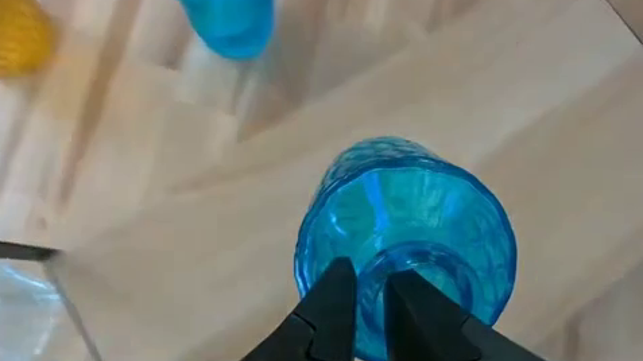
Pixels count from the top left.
**Depth estimate for pixel (x=384, y=326), please.**
89 millimeters.

**What's the camera's distance to pixel (x=521, y=105)?**
Its depth is about 289 millimeters.

**For this image, determine the depth of pixel (x=542, y=243).**
Pixel (x=542, y=243) sits about 267 millimeters away.

**What depth does the camera see pixel (x=50, y=124) at?**
Approximately 306 millimeters.

